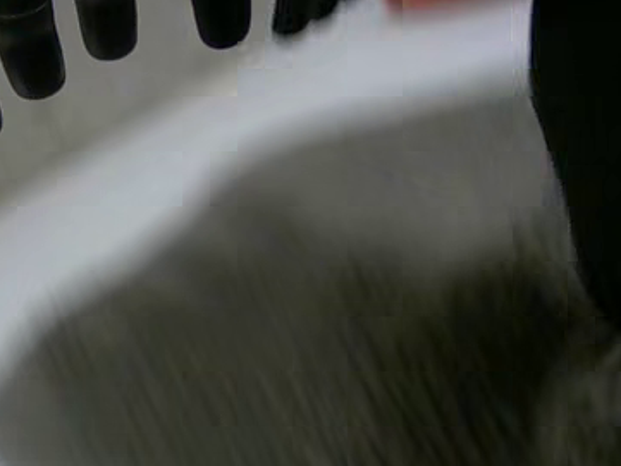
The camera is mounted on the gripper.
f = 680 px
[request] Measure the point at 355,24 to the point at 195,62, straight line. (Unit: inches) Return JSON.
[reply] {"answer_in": 7.8}
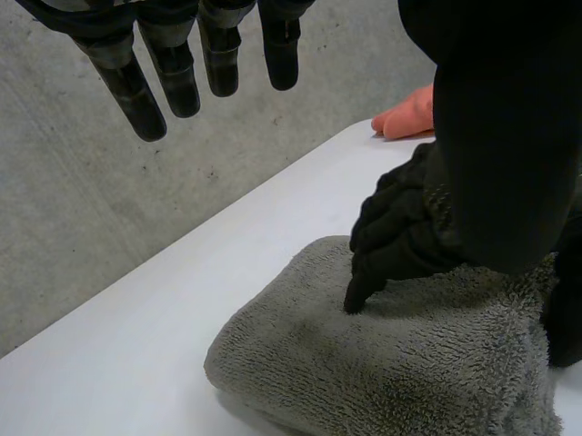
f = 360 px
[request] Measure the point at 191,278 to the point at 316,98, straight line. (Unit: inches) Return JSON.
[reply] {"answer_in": 23.0}
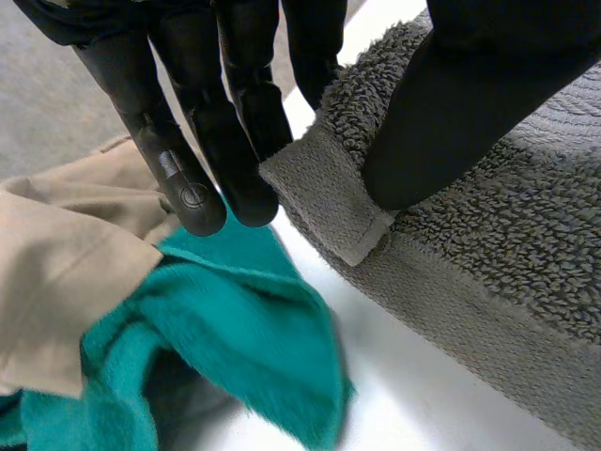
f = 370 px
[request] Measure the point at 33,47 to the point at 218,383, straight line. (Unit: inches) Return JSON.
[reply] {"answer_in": 22.7}
